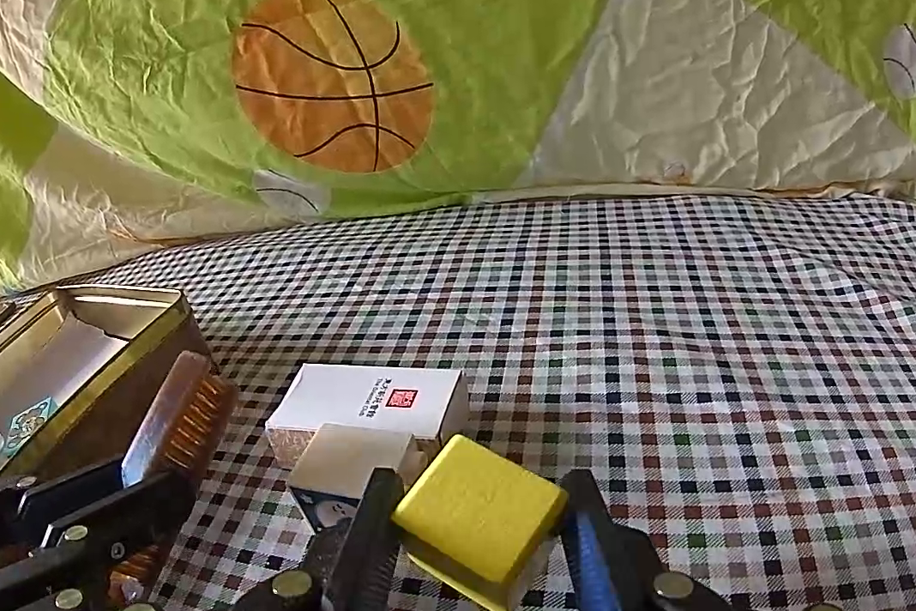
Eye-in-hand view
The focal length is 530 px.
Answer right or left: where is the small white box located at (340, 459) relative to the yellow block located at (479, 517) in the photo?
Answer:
left
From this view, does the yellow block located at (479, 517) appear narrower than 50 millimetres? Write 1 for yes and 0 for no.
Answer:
1
